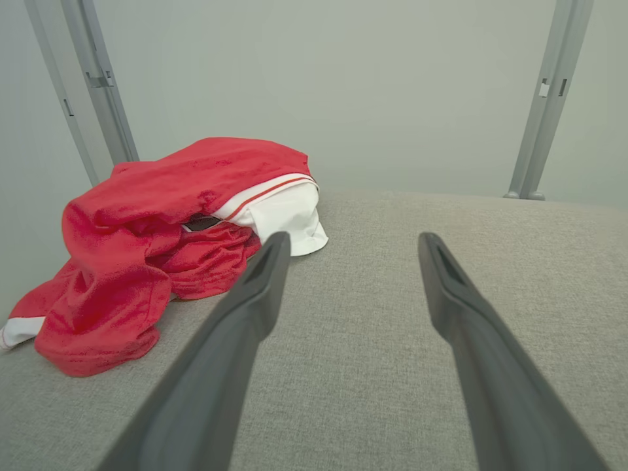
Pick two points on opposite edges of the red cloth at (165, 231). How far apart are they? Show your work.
Actual span ≈ 26.9 cm
Edges: (38, 332), (277, 144)
Span in the image = √((277 - 38)² + (332 - 144)²) = 304 px
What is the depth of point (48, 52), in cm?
60.5
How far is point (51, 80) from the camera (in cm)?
61.8
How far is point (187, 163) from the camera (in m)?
0.300
